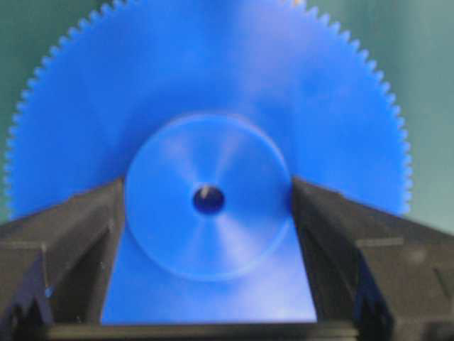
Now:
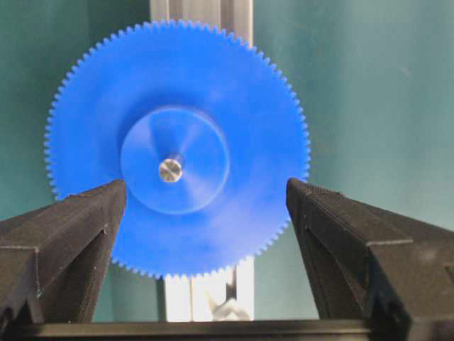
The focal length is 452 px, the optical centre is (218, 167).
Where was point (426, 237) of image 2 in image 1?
on the gripper
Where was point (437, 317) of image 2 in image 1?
on the gripper
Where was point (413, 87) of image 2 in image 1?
out of view
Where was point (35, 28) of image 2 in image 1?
out of view
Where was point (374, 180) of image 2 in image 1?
out of view
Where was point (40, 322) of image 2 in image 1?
on the gripper
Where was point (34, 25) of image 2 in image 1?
out of view
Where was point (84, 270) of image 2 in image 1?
on the gripper
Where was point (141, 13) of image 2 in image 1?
out of view
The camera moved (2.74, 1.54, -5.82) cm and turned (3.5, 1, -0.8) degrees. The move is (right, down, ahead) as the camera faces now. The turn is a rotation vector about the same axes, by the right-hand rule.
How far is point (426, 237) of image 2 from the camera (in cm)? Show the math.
Same point in image 1: it moves with the camera, so can't triangulate
Estimated depth ≈ 9.9 cm
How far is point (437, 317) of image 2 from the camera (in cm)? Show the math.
Same point in image 1: it moves with the camera, so can't triangulate
Estimated depth ≈ 8.2 cm
